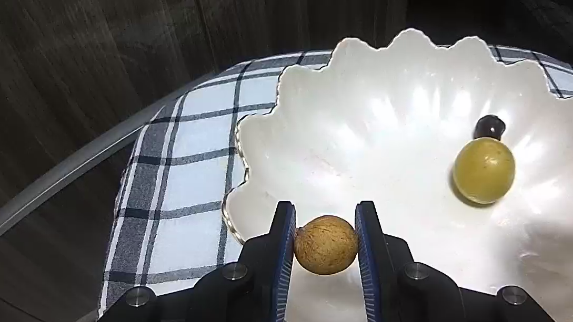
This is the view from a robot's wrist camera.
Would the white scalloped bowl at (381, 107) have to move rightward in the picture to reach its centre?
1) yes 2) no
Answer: 2)
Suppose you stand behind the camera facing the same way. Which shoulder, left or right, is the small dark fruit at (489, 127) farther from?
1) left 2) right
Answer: 1)
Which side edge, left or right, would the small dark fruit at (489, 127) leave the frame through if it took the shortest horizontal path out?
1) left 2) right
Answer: 2)
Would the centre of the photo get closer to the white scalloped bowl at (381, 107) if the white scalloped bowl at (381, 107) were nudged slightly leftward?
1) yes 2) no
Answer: 1)
